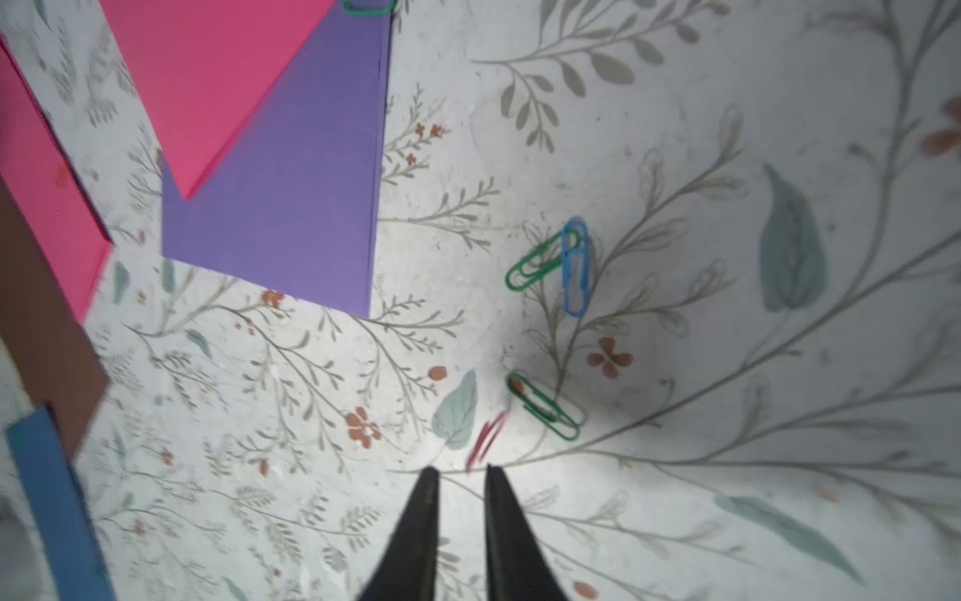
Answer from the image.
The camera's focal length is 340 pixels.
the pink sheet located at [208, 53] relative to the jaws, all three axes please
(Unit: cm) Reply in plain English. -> 12.5 centimetres to the left, 11.3 centimetres up and 12.8 centimetres forward to reach the pink sheet located at [208, 53].
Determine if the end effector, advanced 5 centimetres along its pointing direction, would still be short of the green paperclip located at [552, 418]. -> no
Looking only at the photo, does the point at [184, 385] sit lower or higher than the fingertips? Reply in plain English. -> The point at [184, 385] is higher in the photo.
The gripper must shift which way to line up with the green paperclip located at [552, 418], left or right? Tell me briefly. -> Right.
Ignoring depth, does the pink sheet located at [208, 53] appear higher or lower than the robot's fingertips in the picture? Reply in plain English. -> In the picture, the pink sheet located at [208, 53] appears higher than the robot's fingertips.
